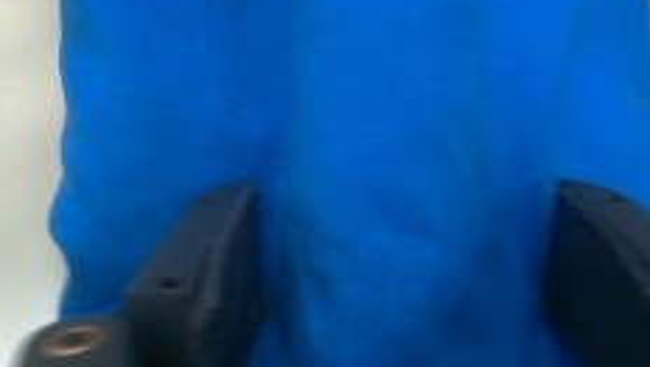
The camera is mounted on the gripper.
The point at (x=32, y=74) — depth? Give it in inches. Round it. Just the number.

5

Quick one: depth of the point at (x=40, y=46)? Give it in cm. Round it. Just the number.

12

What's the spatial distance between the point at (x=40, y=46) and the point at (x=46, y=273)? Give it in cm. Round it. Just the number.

5

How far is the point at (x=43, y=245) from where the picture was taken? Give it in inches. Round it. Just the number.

4

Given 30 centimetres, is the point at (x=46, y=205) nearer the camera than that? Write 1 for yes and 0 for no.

1

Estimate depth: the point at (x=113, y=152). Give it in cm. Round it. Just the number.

9

